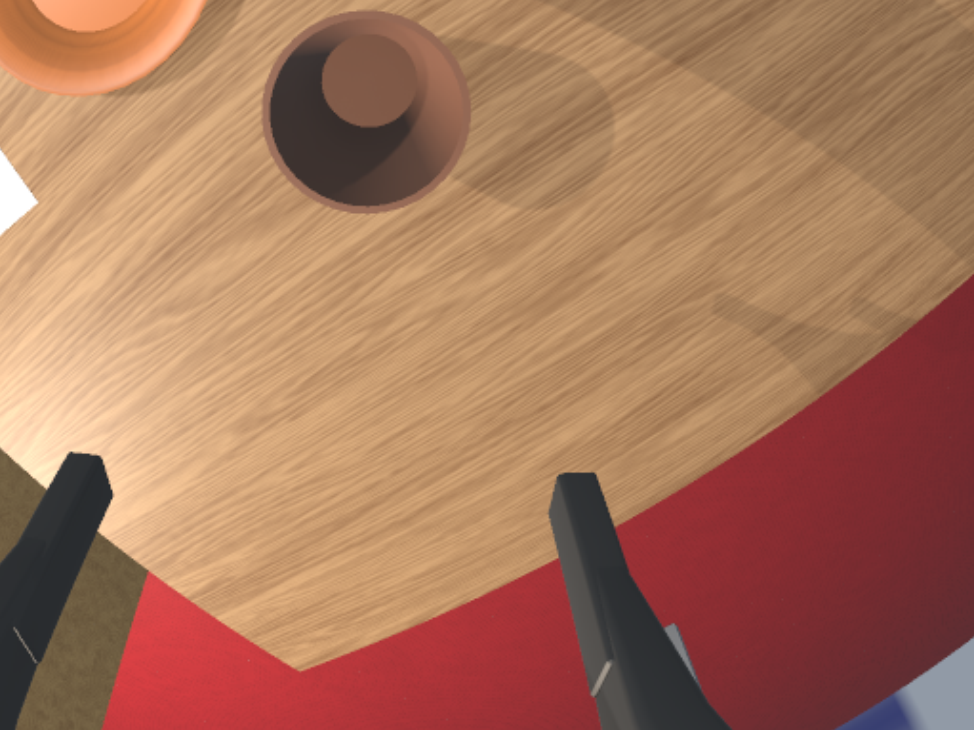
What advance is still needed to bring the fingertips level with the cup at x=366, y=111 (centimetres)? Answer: 24.4
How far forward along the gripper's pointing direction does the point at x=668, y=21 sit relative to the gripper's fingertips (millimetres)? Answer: 252
